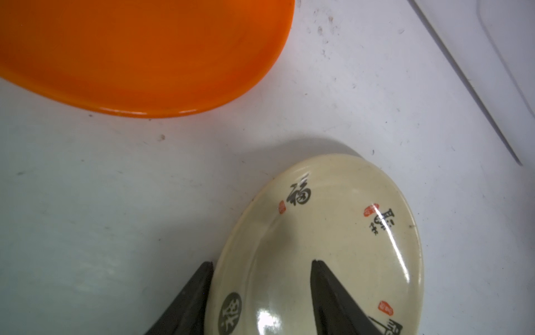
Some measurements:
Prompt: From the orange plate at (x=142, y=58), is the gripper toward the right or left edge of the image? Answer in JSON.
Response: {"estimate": "right"}

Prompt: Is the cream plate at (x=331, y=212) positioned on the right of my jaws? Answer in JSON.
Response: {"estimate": true}

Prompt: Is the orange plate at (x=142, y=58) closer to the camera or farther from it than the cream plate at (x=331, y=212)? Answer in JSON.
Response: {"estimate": "closer"}

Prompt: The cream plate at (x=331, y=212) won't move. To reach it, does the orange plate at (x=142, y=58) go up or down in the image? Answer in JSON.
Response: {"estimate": "down"}

